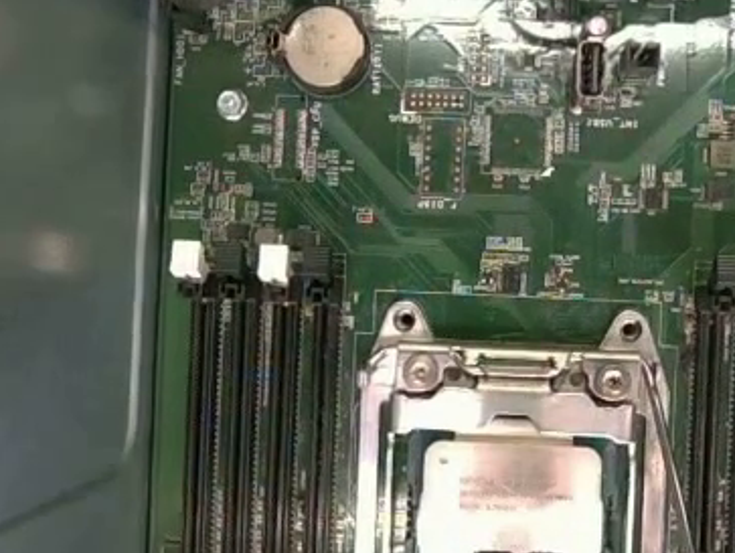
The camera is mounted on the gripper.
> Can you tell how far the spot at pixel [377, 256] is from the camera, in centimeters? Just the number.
20.2
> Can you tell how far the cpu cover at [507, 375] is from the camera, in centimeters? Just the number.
19.1
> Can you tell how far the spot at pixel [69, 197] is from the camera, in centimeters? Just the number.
17.2
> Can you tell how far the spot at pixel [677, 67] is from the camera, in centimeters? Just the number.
19.2
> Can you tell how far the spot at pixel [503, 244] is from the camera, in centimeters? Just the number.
19.7
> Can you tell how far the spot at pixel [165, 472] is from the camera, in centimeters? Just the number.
20.8
